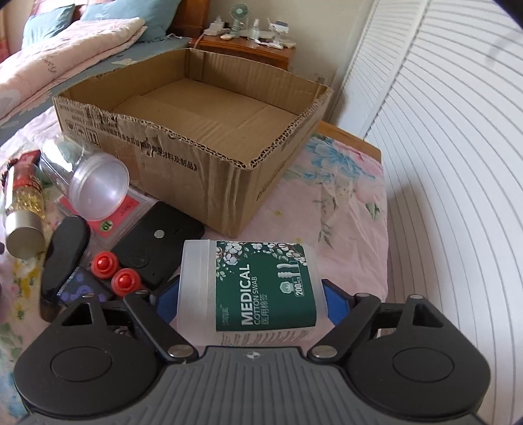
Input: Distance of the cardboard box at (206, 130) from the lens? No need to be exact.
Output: Approx. 26 cm.
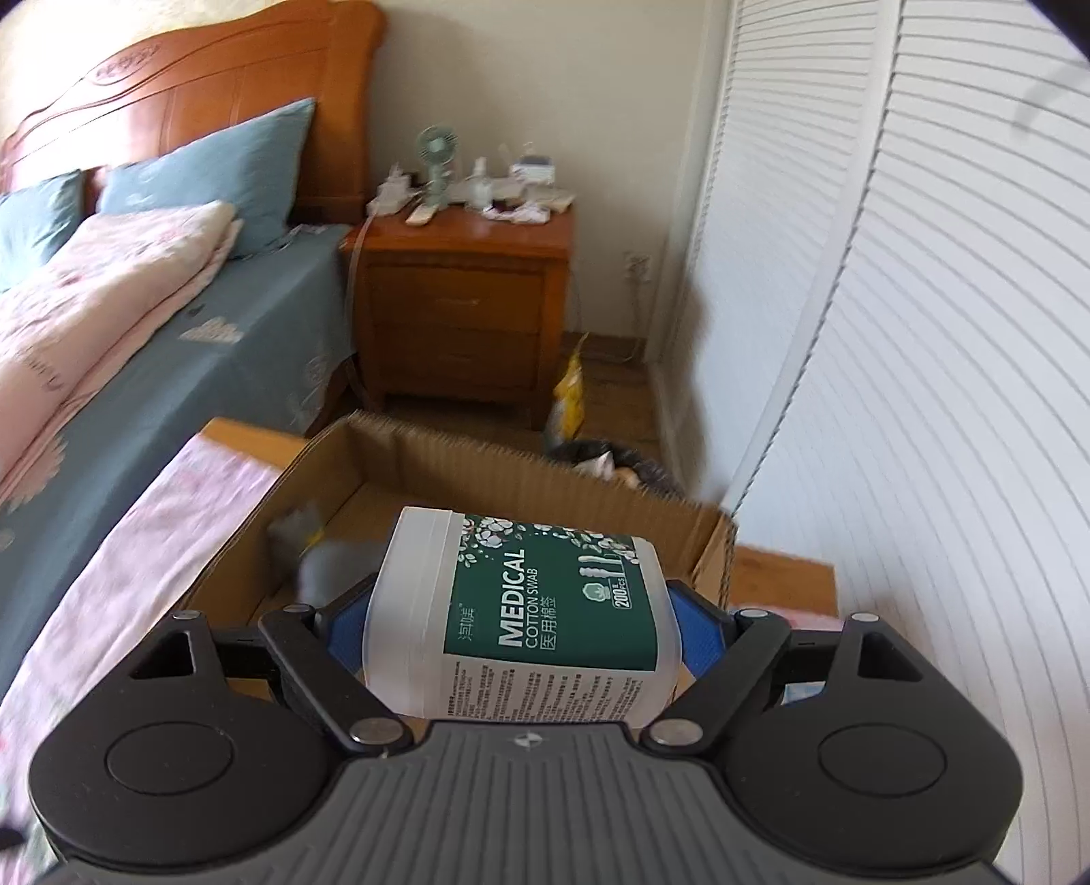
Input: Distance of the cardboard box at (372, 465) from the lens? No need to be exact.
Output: Approx. 34 cm.
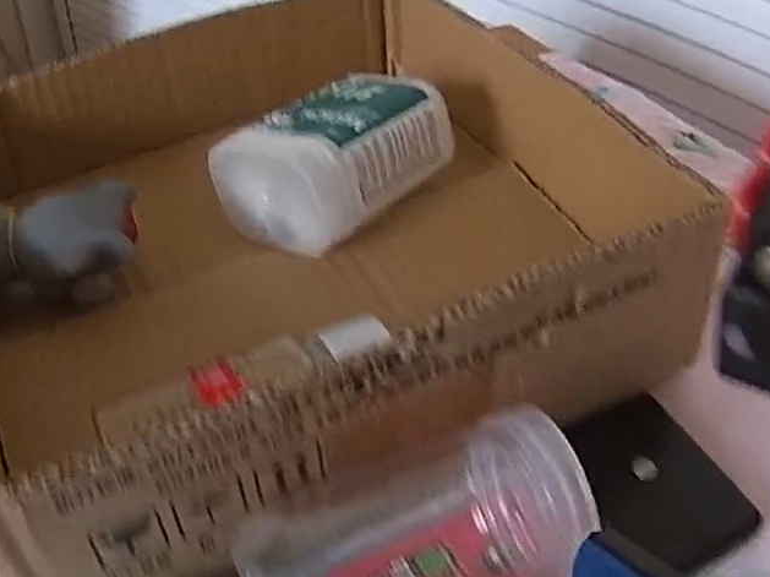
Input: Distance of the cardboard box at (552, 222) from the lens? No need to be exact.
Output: Approx. 36 cm.
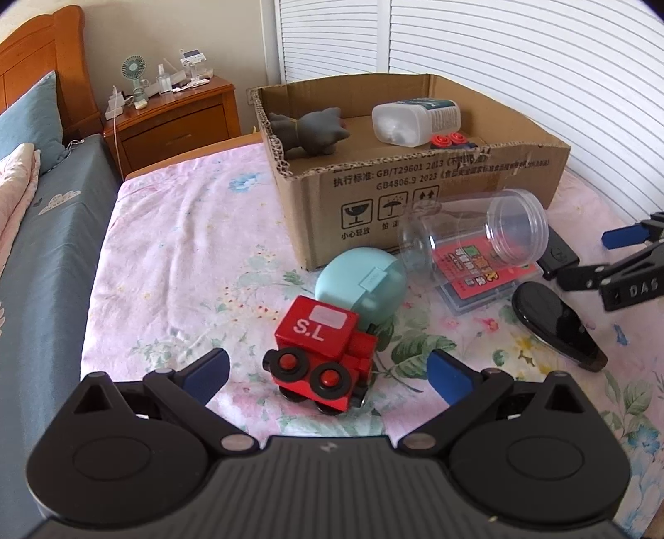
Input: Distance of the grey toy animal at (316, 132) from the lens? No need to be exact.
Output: Approx. 26 cm.
